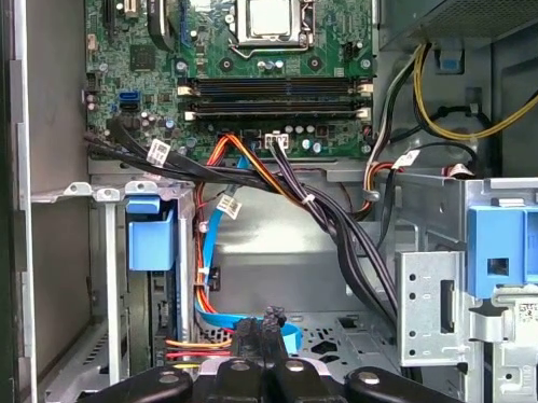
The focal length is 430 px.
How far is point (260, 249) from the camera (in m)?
0.388
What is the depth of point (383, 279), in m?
0.272
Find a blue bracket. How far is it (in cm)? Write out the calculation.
Location: (519, 245)
Edges: (522, 207), (522, 285)
Size in the image = 285 - 207 = 78 px
Actual size: about 3.9 cm
Depth = focal length * actual size / size in the image = 430 * 3.9 / 78 = 21.5 cm
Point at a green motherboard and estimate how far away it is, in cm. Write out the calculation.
Location: (229, 12)
Edges: (87, 32), (371, 32)
Size in the image = 371 - 87 = 284 px
Actual size: about 24.4 cm
Depth = focal length * actual size / size in the image = 430 * 24.4 / 284 = 36.9 cm
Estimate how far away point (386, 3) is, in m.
0.356
